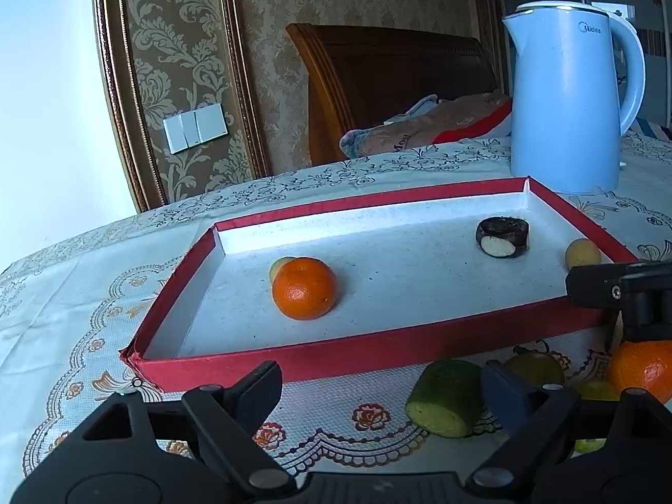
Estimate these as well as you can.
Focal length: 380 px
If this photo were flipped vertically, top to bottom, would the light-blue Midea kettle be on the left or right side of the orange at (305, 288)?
right
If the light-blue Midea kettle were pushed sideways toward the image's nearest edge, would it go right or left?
right
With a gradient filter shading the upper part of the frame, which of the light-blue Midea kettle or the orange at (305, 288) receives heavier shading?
the light-blue Midea kettle
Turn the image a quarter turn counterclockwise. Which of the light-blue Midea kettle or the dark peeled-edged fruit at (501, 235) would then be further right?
the dark peeled-edged fruit
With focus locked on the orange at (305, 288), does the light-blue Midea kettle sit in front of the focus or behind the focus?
behind the focus
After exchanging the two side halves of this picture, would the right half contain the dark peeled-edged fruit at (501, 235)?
no
